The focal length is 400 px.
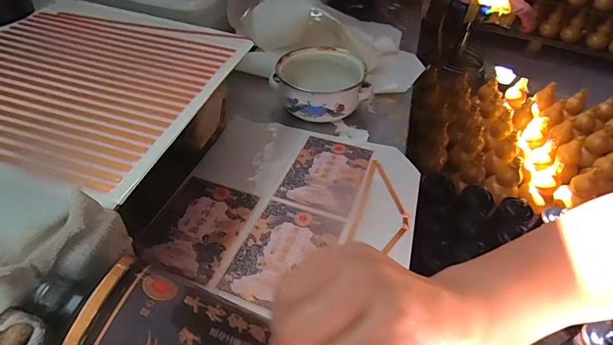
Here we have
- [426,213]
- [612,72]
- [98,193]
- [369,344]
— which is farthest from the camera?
[612,72]

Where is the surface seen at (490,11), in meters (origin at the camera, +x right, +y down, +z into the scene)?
(0.726, -0.636, 1.572)

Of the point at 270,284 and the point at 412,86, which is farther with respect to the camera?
the point at 412,86

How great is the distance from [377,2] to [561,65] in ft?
5.52

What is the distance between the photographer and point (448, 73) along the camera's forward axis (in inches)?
68.23

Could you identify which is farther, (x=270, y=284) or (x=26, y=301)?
(x=270, y=284)

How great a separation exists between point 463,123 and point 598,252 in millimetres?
1069

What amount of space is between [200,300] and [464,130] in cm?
121.7

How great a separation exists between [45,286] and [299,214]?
0.28 metres

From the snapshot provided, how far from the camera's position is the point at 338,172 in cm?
52.4

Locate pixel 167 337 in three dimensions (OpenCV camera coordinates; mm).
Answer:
(-74, 89, 213)

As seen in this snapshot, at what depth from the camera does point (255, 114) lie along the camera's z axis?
62.8 centimetres

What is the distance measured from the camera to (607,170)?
3.789 feet

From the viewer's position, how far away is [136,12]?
0.53m

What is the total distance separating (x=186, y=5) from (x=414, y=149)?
0.84 metres

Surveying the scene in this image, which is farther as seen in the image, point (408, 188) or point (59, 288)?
point (408, 188)

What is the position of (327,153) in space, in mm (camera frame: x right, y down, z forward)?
(30, -27, 557)

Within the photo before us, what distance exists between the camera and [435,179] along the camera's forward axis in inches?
39.03

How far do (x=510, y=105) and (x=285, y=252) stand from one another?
130.7 centimetres

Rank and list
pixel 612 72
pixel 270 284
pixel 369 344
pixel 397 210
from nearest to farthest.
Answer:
pixel 369 344 < pixel 270 284 < pixel 397 210 < pixel 612 72

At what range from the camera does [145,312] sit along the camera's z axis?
0.708 feet

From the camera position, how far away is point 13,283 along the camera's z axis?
223mm

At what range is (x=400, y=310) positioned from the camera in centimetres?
18.1
